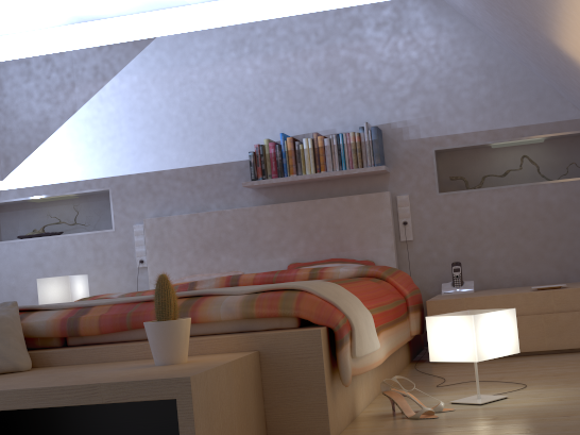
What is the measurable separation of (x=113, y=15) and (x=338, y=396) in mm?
4055

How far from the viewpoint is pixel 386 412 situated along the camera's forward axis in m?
3.45

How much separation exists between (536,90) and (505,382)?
95.9 inches

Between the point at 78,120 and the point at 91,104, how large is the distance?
0.48 feet

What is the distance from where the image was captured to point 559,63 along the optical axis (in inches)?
195

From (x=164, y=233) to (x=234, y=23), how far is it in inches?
57.3

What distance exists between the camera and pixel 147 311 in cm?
322

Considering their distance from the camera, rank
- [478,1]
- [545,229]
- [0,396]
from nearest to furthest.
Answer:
[0,396] < [478,1] < [545,229]

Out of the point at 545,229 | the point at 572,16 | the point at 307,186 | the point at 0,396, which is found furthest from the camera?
the point at 307,186

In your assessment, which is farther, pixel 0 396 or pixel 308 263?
pixel 308 263

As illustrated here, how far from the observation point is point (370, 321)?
3.53 metres

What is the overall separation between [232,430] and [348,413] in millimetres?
713

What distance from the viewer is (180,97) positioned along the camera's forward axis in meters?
6.33

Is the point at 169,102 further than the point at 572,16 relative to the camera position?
Yes

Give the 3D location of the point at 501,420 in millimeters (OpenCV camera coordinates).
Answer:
(690, 661, 3037)

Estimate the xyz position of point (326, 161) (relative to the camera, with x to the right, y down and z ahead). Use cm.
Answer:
(23, -35, 586)

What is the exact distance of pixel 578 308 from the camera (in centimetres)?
478

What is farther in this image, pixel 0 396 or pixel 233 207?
pixel 233 207

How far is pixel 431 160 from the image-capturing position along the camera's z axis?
5.92 metres

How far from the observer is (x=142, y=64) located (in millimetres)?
6409

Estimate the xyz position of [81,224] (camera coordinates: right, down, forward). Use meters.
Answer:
(-1.47, 0.05, 6.65)

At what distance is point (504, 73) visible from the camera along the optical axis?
230 inches

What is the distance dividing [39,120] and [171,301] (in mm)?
4098
